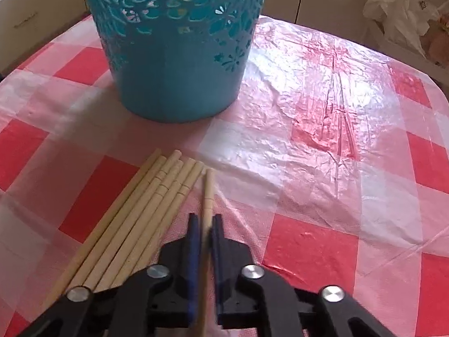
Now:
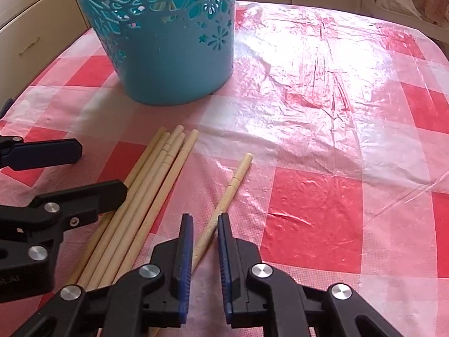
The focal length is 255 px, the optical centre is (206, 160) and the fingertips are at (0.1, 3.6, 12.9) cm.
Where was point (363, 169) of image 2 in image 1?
[362, 225]
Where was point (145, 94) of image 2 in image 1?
[140, 105]
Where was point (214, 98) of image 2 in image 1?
[216, 122]
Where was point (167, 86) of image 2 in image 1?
[167, 101]
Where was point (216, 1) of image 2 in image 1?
[242, 18]
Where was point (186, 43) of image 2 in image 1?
[199, 59]
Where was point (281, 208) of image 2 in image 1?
[276, 260]
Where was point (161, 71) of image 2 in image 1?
[164, 85]
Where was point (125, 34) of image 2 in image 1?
[131, 38]
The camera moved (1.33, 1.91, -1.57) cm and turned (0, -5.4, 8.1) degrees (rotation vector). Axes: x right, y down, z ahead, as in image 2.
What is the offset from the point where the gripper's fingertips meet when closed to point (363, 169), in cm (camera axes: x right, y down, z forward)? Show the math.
Match in image 1: (362, 225)
Lens distortion: too large to triangulate
Depth ≈ 13.6 cm
Right of the camera ≈ 9.7 cm
Down from the camera ≈ 0.5 cm
From the fingertips = (right, down, depth) − fingertips = (9.7, 0.5, 13.6) − (0.1, 3.6, 12.9) = (9.6, -3.1, 0.7) cm
Between the fingers? no
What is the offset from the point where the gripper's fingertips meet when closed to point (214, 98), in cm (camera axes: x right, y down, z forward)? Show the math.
Match in image 1: (216, 122)
Lens distortion: small
Without the rotation = (216, 122) rotated by (0, 5.4, -8.1) degrees = (235, 119)
Disparity in x = 235 − 214 = 21 px
Pixels from centre = 235 − 206 = 29 px
Depth = (focal length × move right − pixels from centre × move ahead) / disparity = (255 × 1.33 − 29 × (-1.57)) / 21 = (339.15 − (-45.53)) / 21 = 384.68 / 21 = 18.3 cm
Right of the camera = (x − centre x) × depth / focal length = (214 − 206) × 18.3 / 255 = 0.6 cm
Down from the camera = (y − centre y) × depth / focal length = (98 − 160) × 18.3 / 255 = -4.4 cm
From the fingertips = (right, down, depth) − fingertips = (0.6, -4.4, 18.3) − (0.1, 3.6, 12.9) = (0.5, -8.0, 5.4) cm
Between the fingers? no
